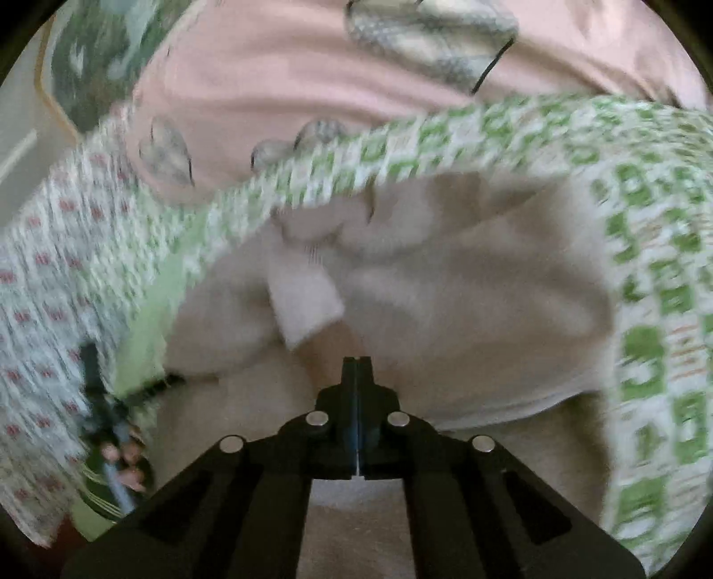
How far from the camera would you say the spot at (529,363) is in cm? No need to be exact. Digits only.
12
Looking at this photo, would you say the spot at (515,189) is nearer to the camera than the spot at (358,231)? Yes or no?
yes
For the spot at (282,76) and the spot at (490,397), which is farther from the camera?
spot at (282,76)
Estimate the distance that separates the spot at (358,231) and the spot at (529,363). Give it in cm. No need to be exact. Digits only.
19
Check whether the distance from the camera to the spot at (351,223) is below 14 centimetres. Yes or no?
no
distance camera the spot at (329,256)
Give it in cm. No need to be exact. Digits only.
27
